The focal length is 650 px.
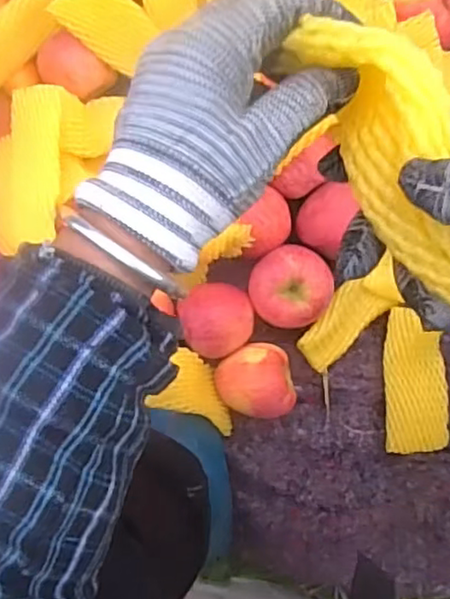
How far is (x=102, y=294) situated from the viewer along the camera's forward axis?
22.2 centimetres

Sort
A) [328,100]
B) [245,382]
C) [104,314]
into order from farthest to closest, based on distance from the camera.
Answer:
[245,382] → [328,100] → [104,314]

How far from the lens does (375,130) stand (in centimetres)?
26.1

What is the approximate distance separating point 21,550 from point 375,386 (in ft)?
1.748

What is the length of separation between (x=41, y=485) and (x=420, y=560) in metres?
0.565

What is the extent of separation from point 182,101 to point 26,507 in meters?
0.148

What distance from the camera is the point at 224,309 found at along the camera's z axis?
0.638 metres

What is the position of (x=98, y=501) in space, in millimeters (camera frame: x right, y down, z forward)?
(-46, 73, 231)

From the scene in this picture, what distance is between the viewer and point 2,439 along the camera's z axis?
21.4cm

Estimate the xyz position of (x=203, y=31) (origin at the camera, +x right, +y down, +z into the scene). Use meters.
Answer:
(-0.008, -0.094, 0.228)

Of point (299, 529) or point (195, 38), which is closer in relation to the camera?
point (195, 38)

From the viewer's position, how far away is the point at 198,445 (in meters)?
0.633

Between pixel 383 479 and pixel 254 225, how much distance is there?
0.303 metres

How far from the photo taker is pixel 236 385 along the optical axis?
64.7 centimetres

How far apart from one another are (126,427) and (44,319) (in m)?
0.050

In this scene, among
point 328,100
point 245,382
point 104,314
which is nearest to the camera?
point 104,314

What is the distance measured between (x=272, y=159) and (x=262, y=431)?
502 millimetres

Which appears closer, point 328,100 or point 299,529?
point 328,100

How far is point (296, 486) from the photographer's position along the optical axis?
0.689 m

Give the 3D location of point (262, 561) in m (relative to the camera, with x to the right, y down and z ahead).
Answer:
(0.039, 0.276, 0.677)

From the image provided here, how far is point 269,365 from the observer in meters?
0.641

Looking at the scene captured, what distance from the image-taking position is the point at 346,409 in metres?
0.698

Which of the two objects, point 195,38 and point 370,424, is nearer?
point 195,38
